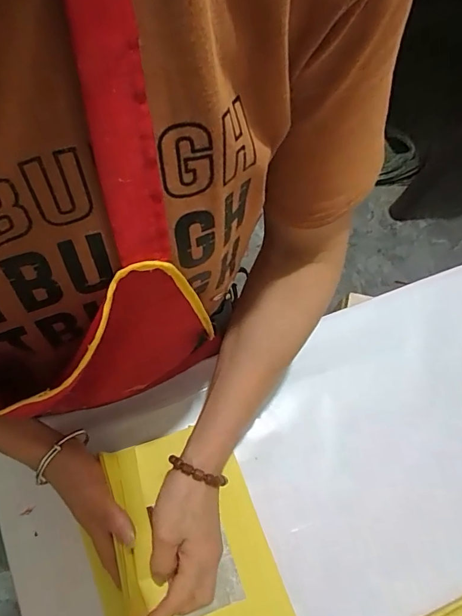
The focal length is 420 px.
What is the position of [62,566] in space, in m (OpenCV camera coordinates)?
(-0.160, 0.246, 0.359)

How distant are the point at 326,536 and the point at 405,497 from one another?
0.100m

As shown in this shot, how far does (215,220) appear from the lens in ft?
0.690

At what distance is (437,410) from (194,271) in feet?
1.312

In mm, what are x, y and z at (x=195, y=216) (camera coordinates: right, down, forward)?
(-18, -42, 203)

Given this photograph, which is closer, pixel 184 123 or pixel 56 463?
pixel 184 123

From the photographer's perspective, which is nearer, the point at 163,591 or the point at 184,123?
the point at 184,123

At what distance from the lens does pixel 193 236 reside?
0.210m

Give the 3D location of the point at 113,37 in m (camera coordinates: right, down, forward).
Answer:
(-0.039, -0.086, 0.144)

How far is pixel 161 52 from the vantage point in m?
0.156

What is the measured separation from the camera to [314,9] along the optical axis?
0.601 ft

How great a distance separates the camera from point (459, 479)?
1.542 ft

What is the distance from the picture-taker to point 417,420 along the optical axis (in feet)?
1.658

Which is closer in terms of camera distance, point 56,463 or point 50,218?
point 50,218

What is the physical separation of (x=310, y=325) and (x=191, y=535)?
0.606ft

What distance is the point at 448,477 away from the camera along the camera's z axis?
471 millimetres

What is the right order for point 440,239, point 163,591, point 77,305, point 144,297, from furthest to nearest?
point 440,239 → point 163,591 → point 144,297 → point 77,305

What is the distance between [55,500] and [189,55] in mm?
385

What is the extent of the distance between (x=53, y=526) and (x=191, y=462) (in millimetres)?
176

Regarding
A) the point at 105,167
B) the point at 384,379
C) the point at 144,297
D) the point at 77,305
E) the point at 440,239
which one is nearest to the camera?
the point at 105,167

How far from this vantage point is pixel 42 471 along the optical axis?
0.323m

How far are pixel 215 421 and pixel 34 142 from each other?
236 mm

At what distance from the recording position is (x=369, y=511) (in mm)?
467
